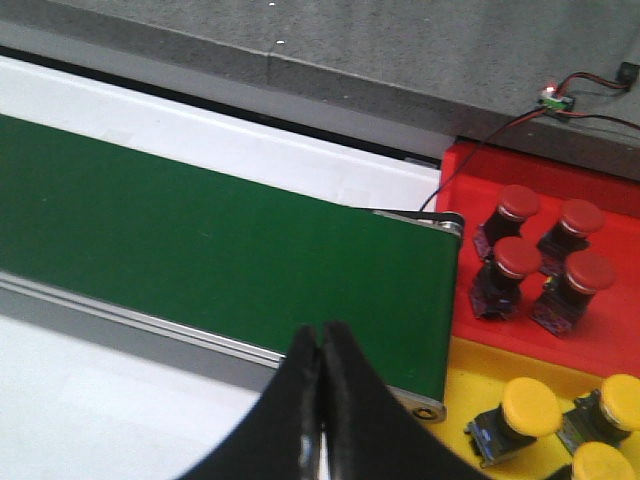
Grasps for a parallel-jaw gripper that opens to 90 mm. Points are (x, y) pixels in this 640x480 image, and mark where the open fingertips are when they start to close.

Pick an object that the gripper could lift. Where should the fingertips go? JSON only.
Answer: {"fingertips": [[542, 266], [608, 311]]}

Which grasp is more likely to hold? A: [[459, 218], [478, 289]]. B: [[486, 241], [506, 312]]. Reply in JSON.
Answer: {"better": "B", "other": "slips"}

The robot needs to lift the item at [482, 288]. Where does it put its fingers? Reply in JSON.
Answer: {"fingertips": [[471, 274], [536, 276]]}

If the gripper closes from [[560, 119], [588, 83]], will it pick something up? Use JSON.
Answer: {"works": true}

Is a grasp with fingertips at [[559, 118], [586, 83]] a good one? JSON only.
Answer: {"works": true}

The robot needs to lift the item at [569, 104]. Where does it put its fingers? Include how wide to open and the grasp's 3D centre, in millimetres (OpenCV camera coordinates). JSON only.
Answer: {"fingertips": [[555, 83], [580, 96]], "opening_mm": 29, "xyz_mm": [266, -147, 527]}

